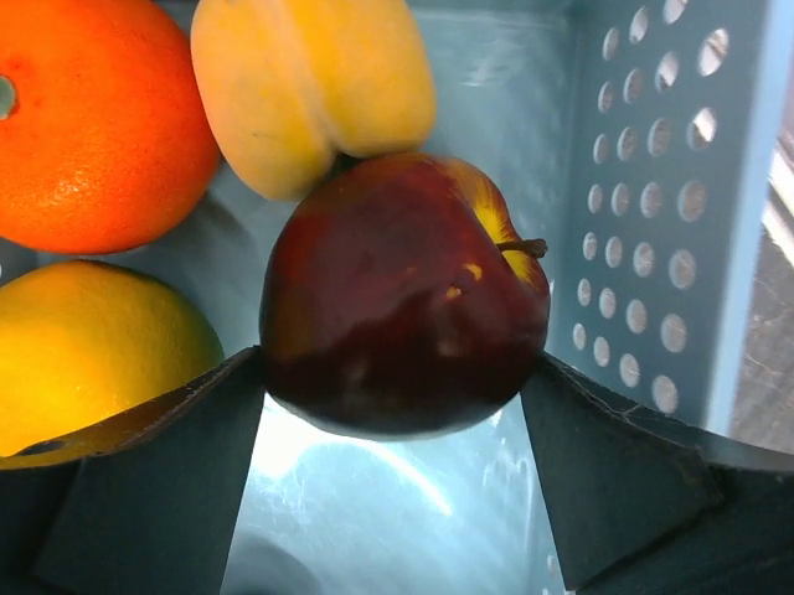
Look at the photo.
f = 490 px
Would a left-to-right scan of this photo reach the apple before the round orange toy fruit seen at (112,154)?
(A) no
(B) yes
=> A
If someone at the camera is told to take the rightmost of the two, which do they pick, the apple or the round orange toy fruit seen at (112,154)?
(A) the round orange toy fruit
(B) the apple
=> B
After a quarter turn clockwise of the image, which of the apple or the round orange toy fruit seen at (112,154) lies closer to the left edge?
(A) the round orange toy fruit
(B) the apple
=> B
